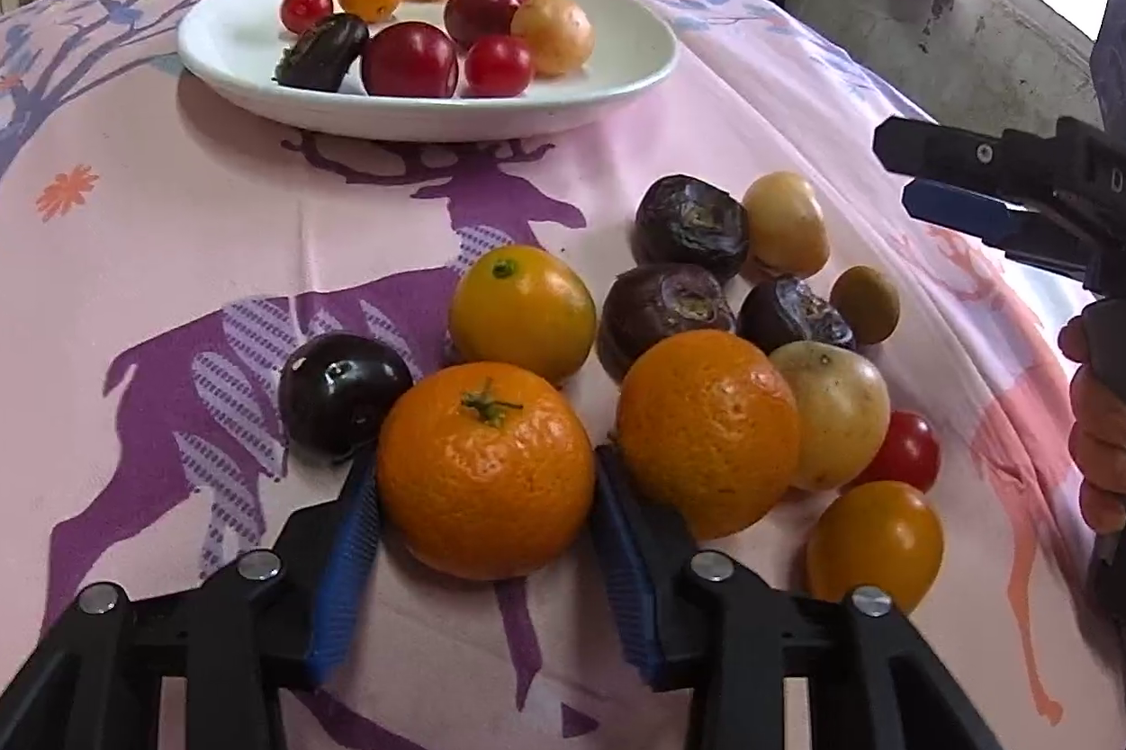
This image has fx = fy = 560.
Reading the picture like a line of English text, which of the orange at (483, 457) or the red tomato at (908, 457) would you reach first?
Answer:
the orange
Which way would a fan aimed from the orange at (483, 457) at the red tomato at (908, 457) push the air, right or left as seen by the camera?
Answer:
right
